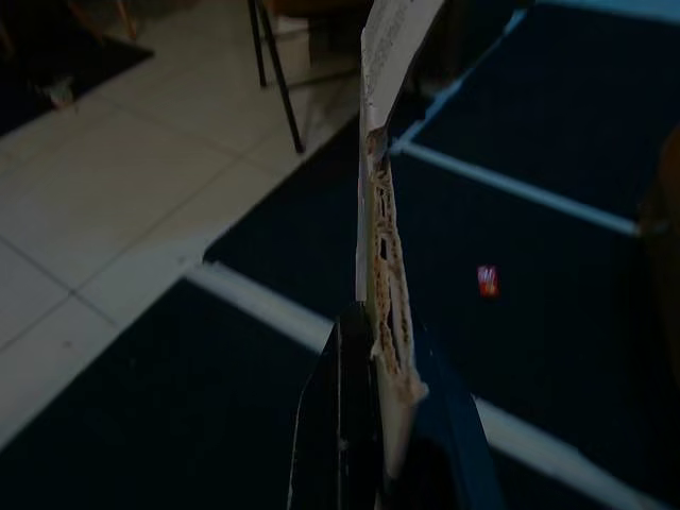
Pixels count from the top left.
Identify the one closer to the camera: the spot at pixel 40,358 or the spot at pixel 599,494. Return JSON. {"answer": "spot at pixel 599,494"}
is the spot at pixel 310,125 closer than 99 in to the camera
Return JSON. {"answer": true}
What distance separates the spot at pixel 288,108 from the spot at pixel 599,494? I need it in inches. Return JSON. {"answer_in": 40.4}
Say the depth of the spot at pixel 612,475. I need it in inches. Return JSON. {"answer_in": 25.9}
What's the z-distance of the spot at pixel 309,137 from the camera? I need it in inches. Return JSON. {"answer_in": 47.7}
